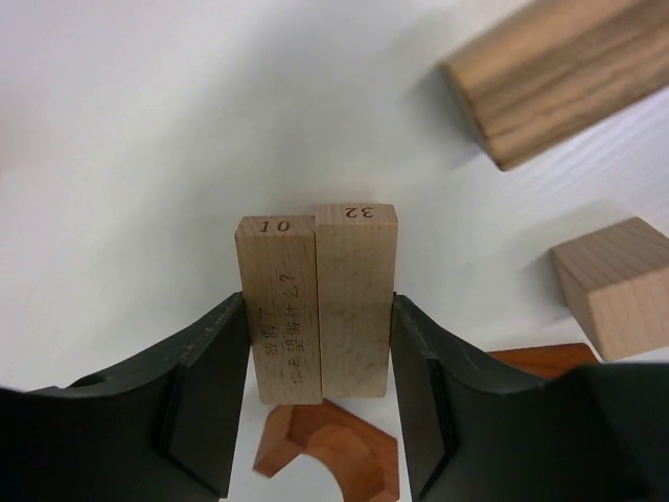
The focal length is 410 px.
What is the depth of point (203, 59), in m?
0.125
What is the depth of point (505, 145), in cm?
10.1
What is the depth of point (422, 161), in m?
0.134
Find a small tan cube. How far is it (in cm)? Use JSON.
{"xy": [612, 269], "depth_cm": 12.2}
